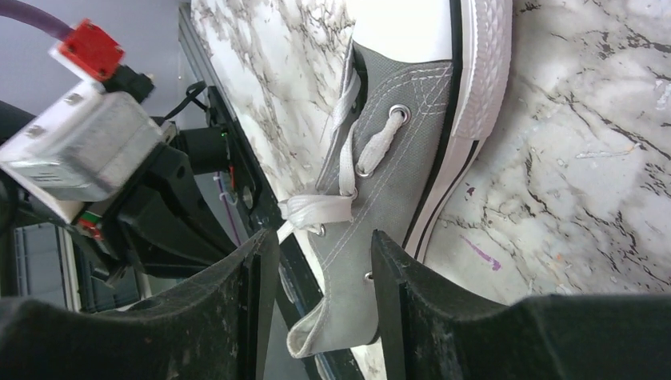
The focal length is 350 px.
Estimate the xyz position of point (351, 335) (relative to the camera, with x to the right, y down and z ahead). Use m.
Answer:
(0.010, 0.092, 0.218)

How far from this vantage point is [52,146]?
12.7cm

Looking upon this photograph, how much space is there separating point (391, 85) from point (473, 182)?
0.07 m

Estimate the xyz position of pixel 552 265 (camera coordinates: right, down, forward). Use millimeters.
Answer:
(95, 33, 152)

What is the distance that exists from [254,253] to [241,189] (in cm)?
38.2

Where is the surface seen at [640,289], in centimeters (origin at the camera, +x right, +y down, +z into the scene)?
(11.2, 3.7, 12.7)

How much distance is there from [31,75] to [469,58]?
2.321 ft

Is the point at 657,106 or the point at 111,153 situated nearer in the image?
the point at 657,106

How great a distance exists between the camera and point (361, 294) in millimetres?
197

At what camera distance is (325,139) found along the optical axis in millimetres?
288

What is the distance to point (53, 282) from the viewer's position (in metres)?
1.91

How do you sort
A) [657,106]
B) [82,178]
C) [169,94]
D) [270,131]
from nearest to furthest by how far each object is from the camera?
[657,106]
[82,178]
[270,131]
[169,94]

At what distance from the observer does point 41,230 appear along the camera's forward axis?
197.6 cm

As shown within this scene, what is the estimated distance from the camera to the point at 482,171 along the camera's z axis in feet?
0.56

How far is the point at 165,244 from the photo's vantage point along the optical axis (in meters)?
0.20

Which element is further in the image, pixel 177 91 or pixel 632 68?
pixel 177 91

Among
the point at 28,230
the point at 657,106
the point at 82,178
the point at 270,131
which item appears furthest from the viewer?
the point at 28,230

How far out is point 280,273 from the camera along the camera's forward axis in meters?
0.42

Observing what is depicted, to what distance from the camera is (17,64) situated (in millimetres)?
539

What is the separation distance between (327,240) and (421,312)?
5.22 inches

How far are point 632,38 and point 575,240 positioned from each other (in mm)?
76

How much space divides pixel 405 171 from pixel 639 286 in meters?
0.10

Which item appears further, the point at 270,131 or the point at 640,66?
the point at 270,131
